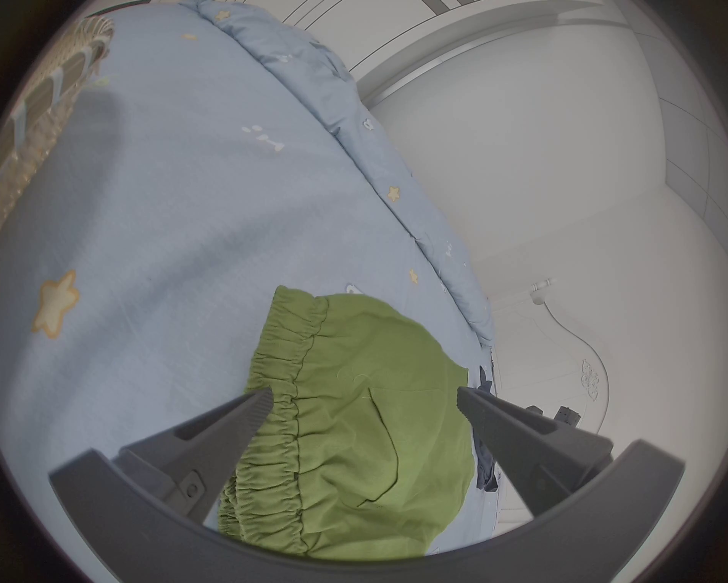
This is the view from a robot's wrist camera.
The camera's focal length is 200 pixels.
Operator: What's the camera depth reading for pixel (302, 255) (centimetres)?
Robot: 17.3 centimeters
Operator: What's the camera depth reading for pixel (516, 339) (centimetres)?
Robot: 103.4 centimeters
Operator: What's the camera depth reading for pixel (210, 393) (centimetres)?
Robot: 8.3 centimeters
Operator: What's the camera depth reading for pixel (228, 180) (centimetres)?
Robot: 12.8 centimeters
